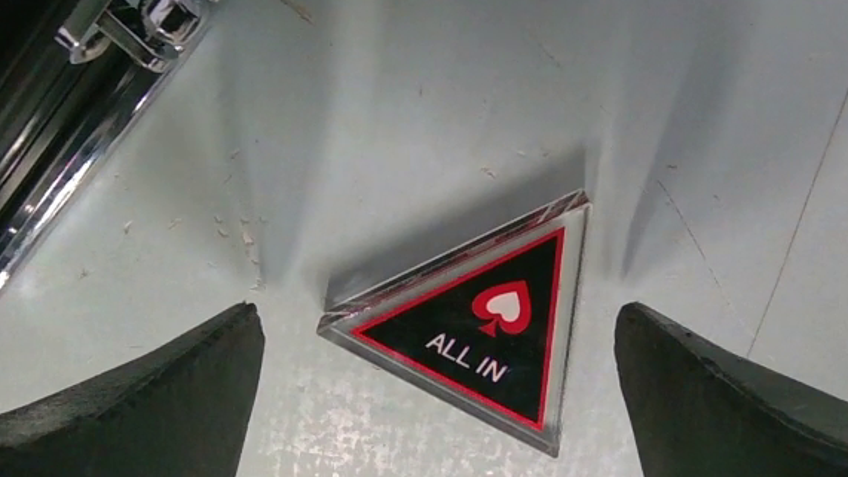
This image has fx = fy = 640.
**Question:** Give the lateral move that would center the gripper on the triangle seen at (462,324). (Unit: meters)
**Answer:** 0.006 m to the right

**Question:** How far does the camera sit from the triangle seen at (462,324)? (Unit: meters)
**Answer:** approximately 0.153 m

